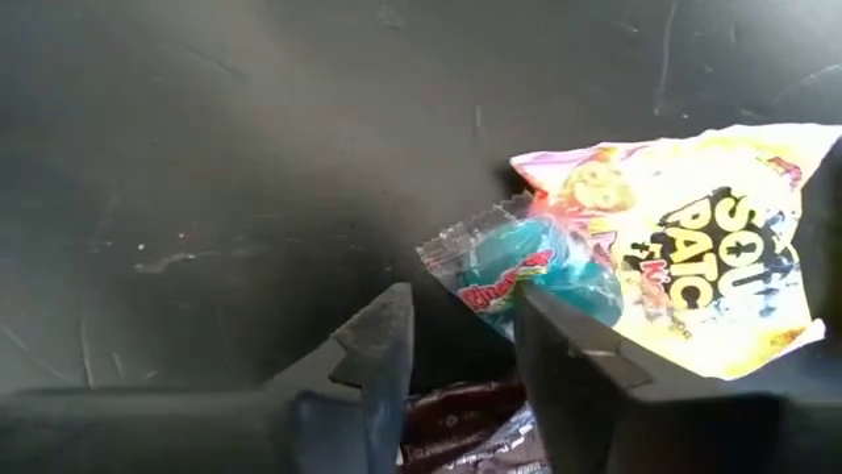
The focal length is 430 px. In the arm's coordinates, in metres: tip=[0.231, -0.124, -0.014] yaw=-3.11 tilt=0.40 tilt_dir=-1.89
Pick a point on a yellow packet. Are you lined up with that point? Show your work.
Yellow packet: pixel (696, 250)
Where the gripper would land: (460, 309)
Error right in the image: about 0.057 m
Error up in the image: about 0.015 m
Image right, in the arm's axes = (cos(yaw), sin(yaw)) = (cos(-3.11), sin(-3.11)) = (-1.000, -0.032)
Image up, in the arm's axes = (-sin(yaw), cos(yaw)) = (0.032, -1.000)
Move = error right * image right + error up * image up = 0.057 * (-1.000, -0.032) + 0.015 * (0.032, -1.000) = (-0.057, -0.017) m
Goal = tip + move = (0.231, -0.124) + (-0.057, -0.017) = (0.174, -0.141) m
Distance to move = sqrt((-0.057)^2 + (-0.017)^2) = 0.059 m
Lined up (within 0.02 m)? 0.059 >= 0.02, so no
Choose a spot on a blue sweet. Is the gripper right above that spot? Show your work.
Blue sweet: pixel (534, 269)
Where the gripper would land: (460, 309)
Error right in the image: about 0.014 m
Error up in the image: about 0.011 m
Image right, in the arm's axes = (cos(yaw), sin(yaw)) = (cos(-3.11), sin(-3.11)) = (-1.000, -0.032)
Image up, in the arm's axes = (-sin(yaw), cos(yaw)) = (0.032, -1.000)
Move = error right * image right + error up * image up = 0.014 * (-1.000, -0.032) + 0.011 * (0.032, -1.000) = (-0.014, -0.011) m
Goal = tip + move = (0.231, -0.124) + (-0.014, -0.011) = (0.217, -0.135) m
Distance to move = sqrt((-0.014)^2 + (-0.011)^2) = 0.018 m
Lined up (within 0.02 m)? 0.018 < 0.02, so yes
